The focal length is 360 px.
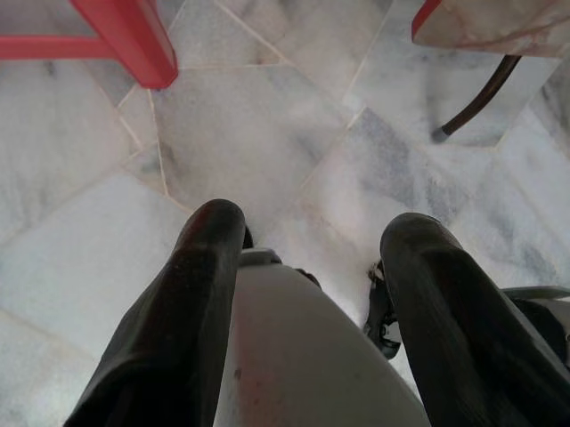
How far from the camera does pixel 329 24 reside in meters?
0.65

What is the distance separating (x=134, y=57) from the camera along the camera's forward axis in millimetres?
493

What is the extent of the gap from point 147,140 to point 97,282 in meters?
0.25

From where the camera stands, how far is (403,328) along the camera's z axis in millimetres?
90

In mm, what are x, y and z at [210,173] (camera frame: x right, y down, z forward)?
(-130, -69, 618)

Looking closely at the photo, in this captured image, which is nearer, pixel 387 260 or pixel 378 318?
pixel 387 260

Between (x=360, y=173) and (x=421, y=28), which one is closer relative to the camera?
(x=421, y=28)

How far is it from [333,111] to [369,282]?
315 millimetres

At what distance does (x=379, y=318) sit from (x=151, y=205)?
0.43m

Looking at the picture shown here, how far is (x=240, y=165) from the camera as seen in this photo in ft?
2.05

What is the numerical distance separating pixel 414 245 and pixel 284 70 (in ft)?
2.00

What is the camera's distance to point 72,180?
58.6 cm

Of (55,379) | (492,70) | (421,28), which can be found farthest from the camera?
(492,70)

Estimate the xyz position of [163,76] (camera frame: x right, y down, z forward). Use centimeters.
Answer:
(-19.5, -21.7, 57.1)

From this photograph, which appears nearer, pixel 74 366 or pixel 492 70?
pixel 74 366

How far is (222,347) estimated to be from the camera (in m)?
0.07

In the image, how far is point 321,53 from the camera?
0.64 metres

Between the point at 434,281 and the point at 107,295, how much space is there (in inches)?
24.77

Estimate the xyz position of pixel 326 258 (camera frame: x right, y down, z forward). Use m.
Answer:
(0.069, 0.079, 0.651)

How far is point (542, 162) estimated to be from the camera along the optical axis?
28.16 inches

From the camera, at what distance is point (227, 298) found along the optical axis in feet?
0.26

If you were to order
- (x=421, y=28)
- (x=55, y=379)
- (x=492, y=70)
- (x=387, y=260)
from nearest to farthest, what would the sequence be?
(x=387, y=260) → (x=421, y=28) → (x=55, y=379) → (x=492, y=70)

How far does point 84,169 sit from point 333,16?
0.50 m
